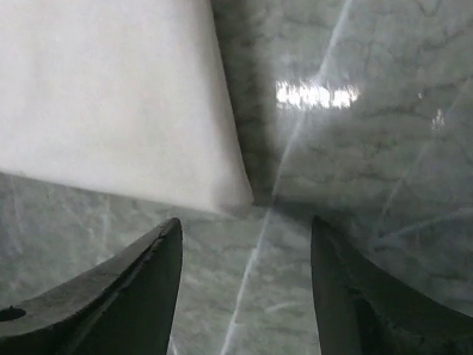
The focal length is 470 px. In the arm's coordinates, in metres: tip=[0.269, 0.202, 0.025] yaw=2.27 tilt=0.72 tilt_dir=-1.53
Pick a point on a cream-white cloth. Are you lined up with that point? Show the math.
Cream-white cloth: pixel (43, 38)
Going straight down, the gripper lands at: (270, 212)
Offset right in the picture ~ -0.082 m
Offset up in the picture ~ 0.053 m
Picture right, in the arm's axes = (cos(yaw), sin(yaw)) = (cos(2.27), sin(2.27)) = (-0.644, 0.765)
Picture up, in the arm's axes = (-sin(yaw), cos(yaw)) = (-0.765, -0.644)
Move = offset right * picture right + offset up * picture up = -0.082 * (-0.644, 0.765) + 0.053 * (-0.765, -0.644) = (0.012, -0.097) m
New position = tip + move = (0.269, 0.202) + (0.012, -0.097) = (0.281, 0.105) m
Distance to move = sqrt(0.012**2 + (-0.097)**2) = 0.098 m
Lined up (within 0.02 m)? 0.098 >= 0.02, so no
